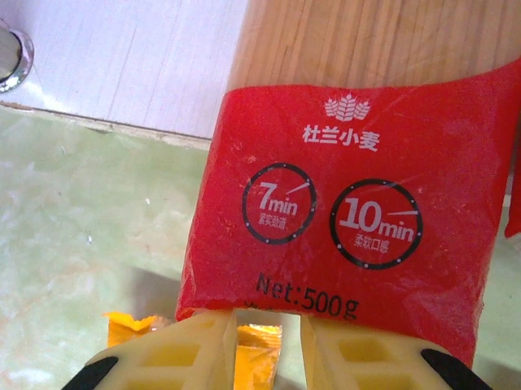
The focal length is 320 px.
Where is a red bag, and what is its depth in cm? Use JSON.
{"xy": [350, 203], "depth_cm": 7.5}
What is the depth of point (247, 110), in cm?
8.8
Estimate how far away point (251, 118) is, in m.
0.087
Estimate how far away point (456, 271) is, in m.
0.071
